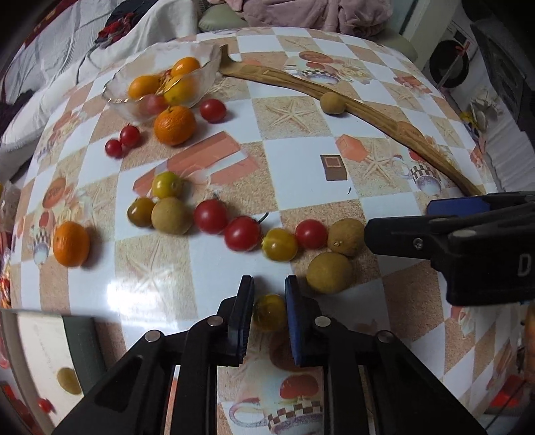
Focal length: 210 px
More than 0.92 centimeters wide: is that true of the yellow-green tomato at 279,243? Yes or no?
Yes.
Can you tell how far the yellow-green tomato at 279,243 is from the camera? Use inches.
4.8 inches.
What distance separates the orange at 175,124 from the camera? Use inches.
5.3 inches.
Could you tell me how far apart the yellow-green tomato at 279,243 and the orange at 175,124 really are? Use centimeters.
12.2 centimeters.
